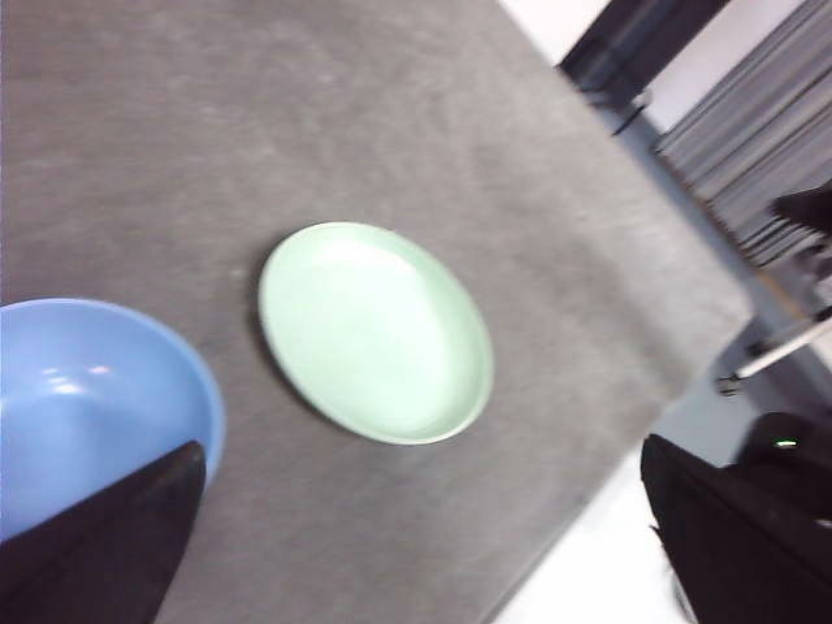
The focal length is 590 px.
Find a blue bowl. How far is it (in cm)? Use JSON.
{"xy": [105, 390], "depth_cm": 35.0}
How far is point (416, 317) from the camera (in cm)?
51.8
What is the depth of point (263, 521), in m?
0.36
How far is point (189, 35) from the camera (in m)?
0.56
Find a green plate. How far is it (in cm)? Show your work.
Pixel: (373, 330)
Endpoints: (284, 241), (467, 424)
Size in the image = sqrt((467 - 284)^2 + (424 - 241)^2) = 259 px
Real size: about 20.1 cm
Depth = focal length * real size / size in the image = 590 * 20.1 / 259 = 45.8 cm
